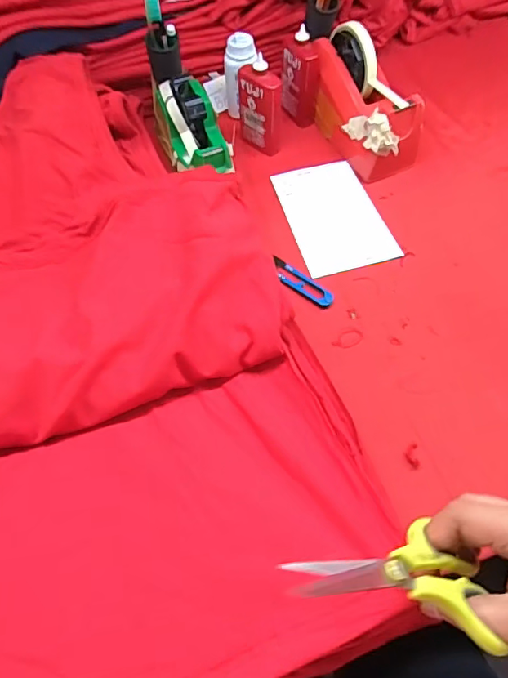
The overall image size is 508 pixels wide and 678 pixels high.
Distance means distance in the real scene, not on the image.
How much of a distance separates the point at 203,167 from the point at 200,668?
47.6 centimetres

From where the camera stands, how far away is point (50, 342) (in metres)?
0.43

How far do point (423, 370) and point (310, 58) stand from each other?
401 mm

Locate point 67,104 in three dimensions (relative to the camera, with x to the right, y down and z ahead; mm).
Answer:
(-212, -266, 563)

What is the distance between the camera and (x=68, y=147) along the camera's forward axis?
21.58 inches

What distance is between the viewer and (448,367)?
50.3 centimetres

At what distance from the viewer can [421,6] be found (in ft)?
2.42

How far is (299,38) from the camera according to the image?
0.60 metres

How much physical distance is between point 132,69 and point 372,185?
1.117 ft

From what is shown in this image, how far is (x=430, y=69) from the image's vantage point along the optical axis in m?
0.72

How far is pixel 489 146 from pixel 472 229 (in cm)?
15.2

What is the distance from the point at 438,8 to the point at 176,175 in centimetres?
53.3

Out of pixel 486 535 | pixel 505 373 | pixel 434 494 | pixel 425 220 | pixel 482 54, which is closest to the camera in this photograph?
pixel 486 535

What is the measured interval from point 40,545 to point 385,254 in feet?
1.48

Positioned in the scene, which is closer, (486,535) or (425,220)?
(486,535)

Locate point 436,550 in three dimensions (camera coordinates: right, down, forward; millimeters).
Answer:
(115, 133, 312)

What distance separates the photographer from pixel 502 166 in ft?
2.11

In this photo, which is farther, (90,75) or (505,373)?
(90,75)

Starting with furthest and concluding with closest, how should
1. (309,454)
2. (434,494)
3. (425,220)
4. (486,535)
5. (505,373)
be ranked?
(425,220) > (505,373) > (434,494) > (309,454) > (486,535)

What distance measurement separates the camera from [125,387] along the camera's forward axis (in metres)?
0.43

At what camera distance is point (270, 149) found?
65.3 cm

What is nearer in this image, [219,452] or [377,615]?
[377,615]

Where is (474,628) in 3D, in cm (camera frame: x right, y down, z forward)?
(12.6, 16.5, 28.3)
